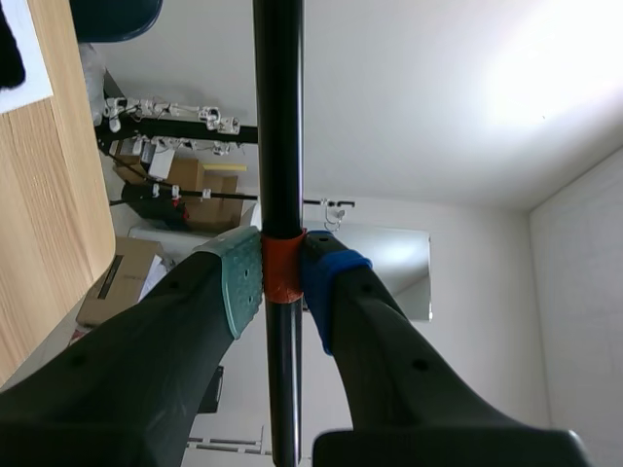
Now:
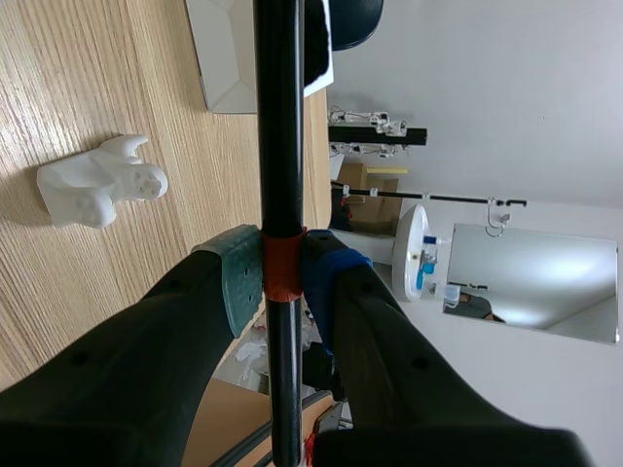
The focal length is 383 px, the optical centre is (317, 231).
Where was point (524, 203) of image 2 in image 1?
[352, 204]
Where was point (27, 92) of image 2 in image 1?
out of view
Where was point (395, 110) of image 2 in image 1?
[226, 105]
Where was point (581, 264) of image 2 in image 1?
[403, 252]
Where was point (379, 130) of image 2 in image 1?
[210, 126]
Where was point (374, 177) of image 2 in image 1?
[212, 174]
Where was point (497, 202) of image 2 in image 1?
[329, 204]
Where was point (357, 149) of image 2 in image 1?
[189, 145]
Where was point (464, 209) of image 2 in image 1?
[303, 206]
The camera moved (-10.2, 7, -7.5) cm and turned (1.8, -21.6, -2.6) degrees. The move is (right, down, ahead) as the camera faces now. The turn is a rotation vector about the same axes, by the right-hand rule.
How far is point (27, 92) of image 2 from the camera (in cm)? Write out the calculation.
Match in image 1: out of view, so can't triangulate
Depth by eye ≈ 22.4 cm
